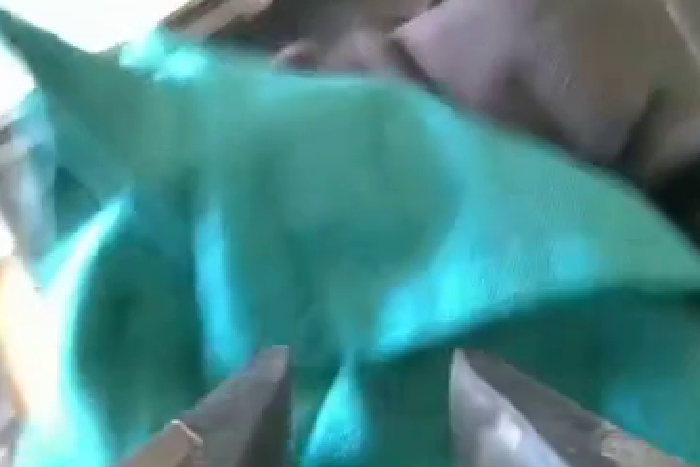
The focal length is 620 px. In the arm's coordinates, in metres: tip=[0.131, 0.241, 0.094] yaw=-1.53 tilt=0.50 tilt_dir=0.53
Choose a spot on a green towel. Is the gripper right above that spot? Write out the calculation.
Green towel: pixel (337, 188)
Going straight down, the gripper lands at: (379, 379)
Gap right in the image ≈ -0.008 m
Gap up in the image ≈ 0.035 m
Image right, in the arm's axes = (cos(yaw), sin(yaw)) = (cos(-1.53), sin(-1.53)) = (0.041, -0.999)
Image up, in the arm's axes = (-sin(yaw), cos(yaw)) = (0.999, 0.041)
Move = gap right × image right + gap up × image up = -0.008 × (0.041, -0.999) + 0.035 × (0.999, 0.041) = (0.035, 0.009) m
New position = tip + move = (0.131, 0.241) + (0.035, 0.009) = (0.166, 0.250) m
Distance to move = √(0.035² + 0.009²) = 0.036 m
Lined up (within 0.02 m)? 0.036 ≥ 0.02, so no
